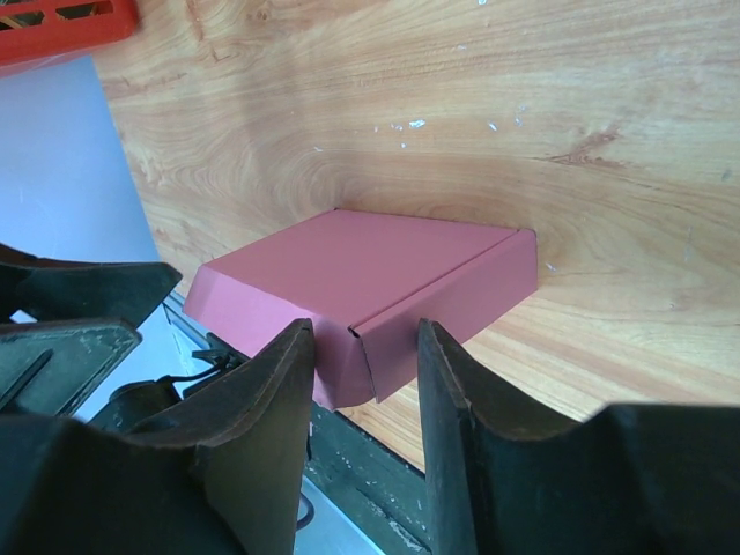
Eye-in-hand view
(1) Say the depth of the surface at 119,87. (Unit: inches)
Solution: About 20.2 in.
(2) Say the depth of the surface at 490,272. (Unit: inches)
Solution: About 6.5 in.
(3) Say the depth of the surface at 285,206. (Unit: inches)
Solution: About 12.6 in.
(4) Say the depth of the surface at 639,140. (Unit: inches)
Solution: About 5.4 in.
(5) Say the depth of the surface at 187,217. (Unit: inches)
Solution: About 19.5 in.
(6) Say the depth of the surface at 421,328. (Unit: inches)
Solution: About 5.3 in.
